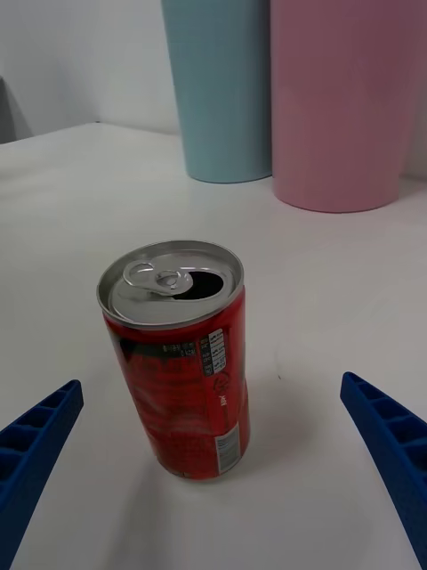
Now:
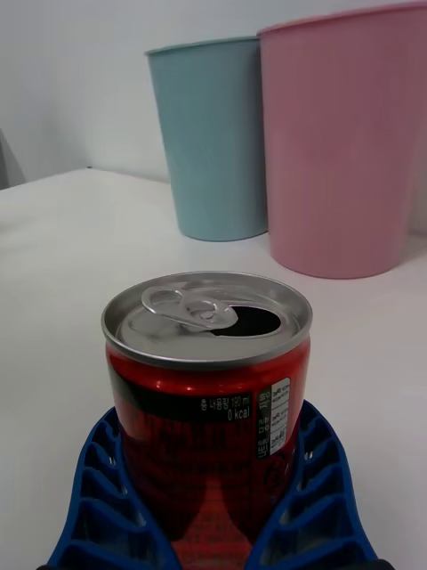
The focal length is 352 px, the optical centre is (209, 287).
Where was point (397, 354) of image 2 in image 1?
[383, 270]
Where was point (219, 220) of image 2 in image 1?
[225, 162]
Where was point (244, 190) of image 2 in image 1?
[250, 131]
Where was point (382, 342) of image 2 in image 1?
[371, 261]
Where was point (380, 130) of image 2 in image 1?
[380, 61]
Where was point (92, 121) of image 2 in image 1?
[101, 73]
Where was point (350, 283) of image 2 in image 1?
[347, 217]
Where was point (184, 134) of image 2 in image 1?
[193, 74]
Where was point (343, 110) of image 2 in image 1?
[345, 40]
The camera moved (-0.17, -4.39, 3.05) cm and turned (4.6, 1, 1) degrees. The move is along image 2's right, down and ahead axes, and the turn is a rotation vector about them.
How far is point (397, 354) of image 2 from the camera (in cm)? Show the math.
In image 1: (383, 270)
Lens distortion: small
With the camera's turn undone = (383, 270) rotated by (-4.6, -1, -1) degrees = (375, 295)
Parallax in y = 295 - 354 = -59 px
Pixels from centre = 295 - 287 = 8 px
Depth = (focal length * move down - pixels from centre * move ahead) / parallax = (352 * (-4.39) - 8 * 3.05) / (-59) = (-1545.28 - 24.4) / (-59) = -1569.68 / (-59) = 26.6 cm
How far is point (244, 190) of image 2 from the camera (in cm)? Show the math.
In image 1: (250, 131)
Lens distortion: small
With the camera's turn undone = (250, 131) rotated by (-4.6, -1, -1) degrees = (240, 163)
Parallax in y = 163 - 190 = -27 px
Pixels from centre = 163 - 287 = -124 px
Depth = (focal length * move down - pixels from centre * move ahead) / parallax = (352 * (-4.39) - (-124) * 3.05) / (-27) = (-1545.28 - (-378.2)) / (-27) = -1167.08 / (-27) = 43.2 cm
